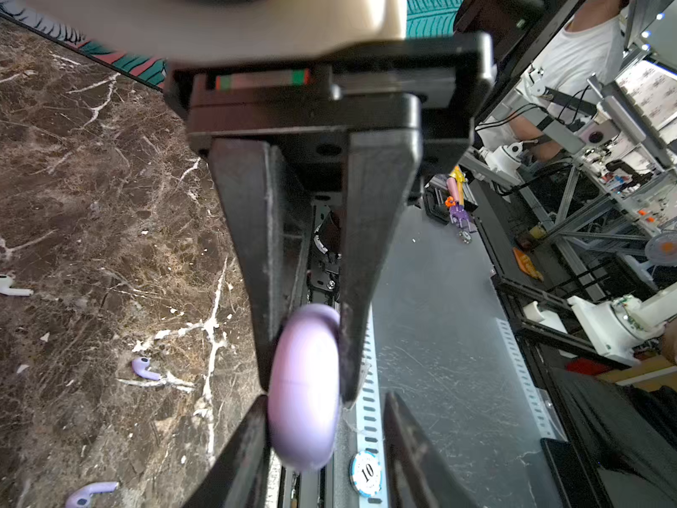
With respect to the pale lilac stemmed earbud near (141, 368), the white stemmed earbud near (4, 285) is positioned to the left in the frame.
The vertical direction in the picture that takes the pale lilac stemmed earbud near (141, 368) to the white stemmed earbud near (4, 285) is up.
